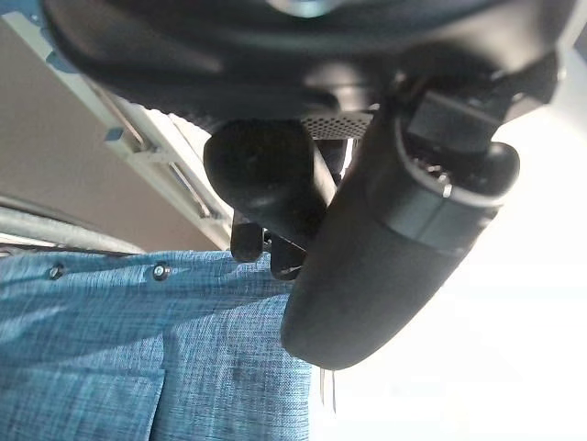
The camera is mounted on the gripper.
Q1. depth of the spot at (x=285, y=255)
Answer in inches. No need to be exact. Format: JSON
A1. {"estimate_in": 5}

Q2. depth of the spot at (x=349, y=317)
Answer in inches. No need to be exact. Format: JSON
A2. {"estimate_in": 3}

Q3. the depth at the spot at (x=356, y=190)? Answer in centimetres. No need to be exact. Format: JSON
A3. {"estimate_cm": 6}

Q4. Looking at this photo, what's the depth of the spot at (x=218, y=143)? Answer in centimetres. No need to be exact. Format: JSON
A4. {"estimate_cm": 7}

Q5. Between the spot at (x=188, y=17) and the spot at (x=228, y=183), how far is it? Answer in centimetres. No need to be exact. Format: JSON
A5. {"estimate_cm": 3}

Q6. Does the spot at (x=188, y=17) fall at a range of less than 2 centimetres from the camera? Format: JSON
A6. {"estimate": false}

